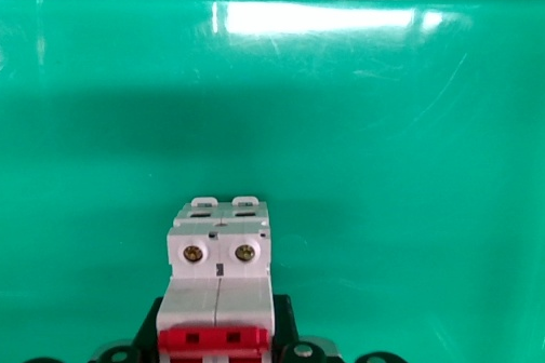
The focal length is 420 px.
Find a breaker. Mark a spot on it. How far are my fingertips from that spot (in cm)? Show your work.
Where the fingertips would meet: at (221, 318), depth ≈ 16.4 cm
Breaker: at (216, 321), depth ≈ 12.4 cm
Forward = object depth - fingertip depth = 12.4 - 16.4 = -4.0 cm
Right of the fingertips ≈ 0.1 cm
Down from the fingertips ≈ -1.4 cm
Straight-line distance = √(forward² + right² + down²) = √((-4.0)² + 0.1² + (-1.4)²) = 4.2 cm
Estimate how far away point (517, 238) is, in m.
0.185
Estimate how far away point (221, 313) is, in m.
0.124
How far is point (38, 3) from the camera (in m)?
0.167
